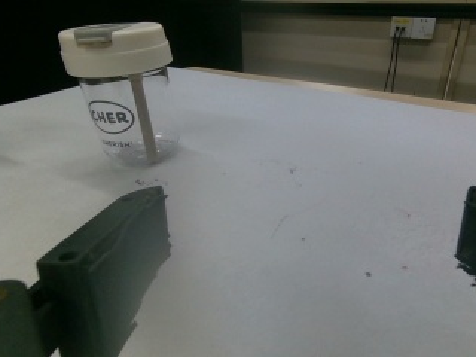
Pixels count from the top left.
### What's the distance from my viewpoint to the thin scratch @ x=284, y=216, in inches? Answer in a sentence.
The distance from the camera to the thin scratch @ x=284, y=216 is 9.0 inches.

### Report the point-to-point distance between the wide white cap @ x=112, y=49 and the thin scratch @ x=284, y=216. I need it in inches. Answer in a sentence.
Measured point to point, the wide white cap @ x=112, y=49 and the thin scratch @ x=284, y=216 are 6.9 inches apart.

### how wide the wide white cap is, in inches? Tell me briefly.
Measured across, the wide white cap comes to 1.4 inches.

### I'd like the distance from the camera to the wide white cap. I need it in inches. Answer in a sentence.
The range from the camera to the wide white cap is 9.3 inches.

